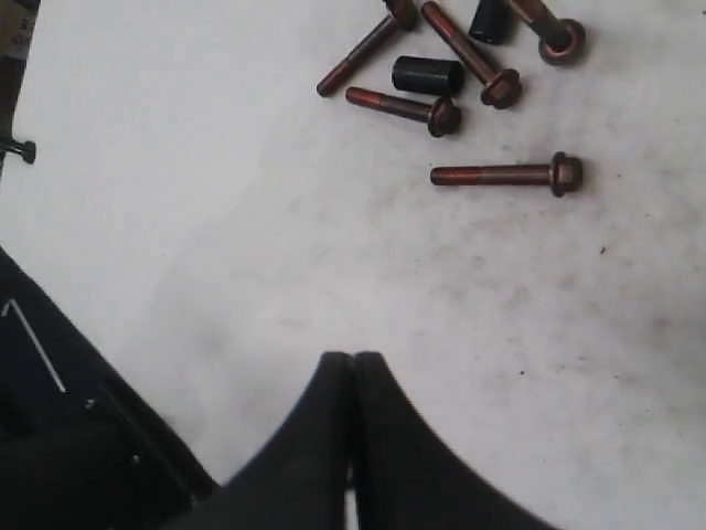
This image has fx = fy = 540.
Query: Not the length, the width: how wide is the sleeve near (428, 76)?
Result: 1.7 cm
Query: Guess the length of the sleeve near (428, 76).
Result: 3.8 cm
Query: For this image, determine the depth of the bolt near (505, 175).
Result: 25.6 cm
